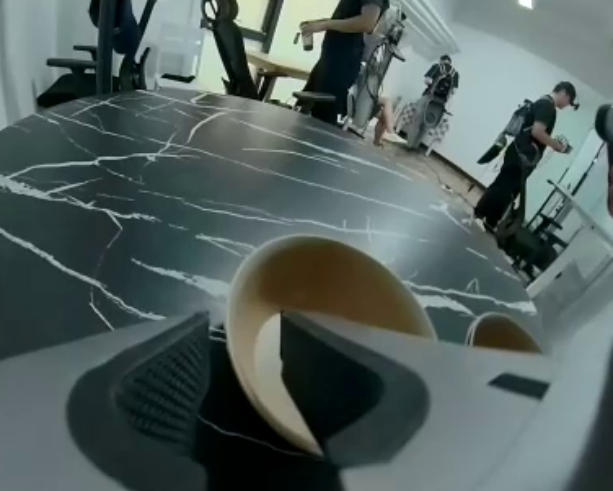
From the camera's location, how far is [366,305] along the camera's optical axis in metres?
0.155

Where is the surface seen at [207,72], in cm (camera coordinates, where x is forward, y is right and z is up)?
(194.2, -94.0, 175.9)

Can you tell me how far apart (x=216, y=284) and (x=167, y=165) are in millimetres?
155

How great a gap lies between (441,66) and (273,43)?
2.518m

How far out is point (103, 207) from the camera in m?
0.152

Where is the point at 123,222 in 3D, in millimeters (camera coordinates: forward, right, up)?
(153, -139, 12)

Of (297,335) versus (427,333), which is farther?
(427,333)

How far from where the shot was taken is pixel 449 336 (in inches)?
8.76

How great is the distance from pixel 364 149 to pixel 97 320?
565mm

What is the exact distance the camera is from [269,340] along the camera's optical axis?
0.151 m

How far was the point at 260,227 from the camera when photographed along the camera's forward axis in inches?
8.61

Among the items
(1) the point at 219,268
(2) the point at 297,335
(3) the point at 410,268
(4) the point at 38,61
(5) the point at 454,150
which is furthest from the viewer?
(5) the point at 454,150

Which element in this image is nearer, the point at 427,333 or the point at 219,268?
the point at 427,333

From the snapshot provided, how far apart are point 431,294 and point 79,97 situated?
148.8cm

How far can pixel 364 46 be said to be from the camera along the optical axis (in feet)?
3.717

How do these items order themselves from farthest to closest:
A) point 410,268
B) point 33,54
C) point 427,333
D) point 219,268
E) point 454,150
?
1. point 454,150
2. point 33,54
3. point 410,268
4. point 219,268
5. point 427,333

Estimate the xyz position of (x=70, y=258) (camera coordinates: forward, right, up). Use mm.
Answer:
(116, -151, -17)

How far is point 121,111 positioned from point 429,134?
15.225 ft

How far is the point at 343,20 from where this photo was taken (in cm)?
100.9

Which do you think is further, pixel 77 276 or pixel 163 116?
pixel 163 116

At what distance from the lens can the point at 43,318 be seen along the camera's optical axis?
0.088 metres

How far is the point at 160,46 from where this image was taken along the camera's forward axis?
1.255m

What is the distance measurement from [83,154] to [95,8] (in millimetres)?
695
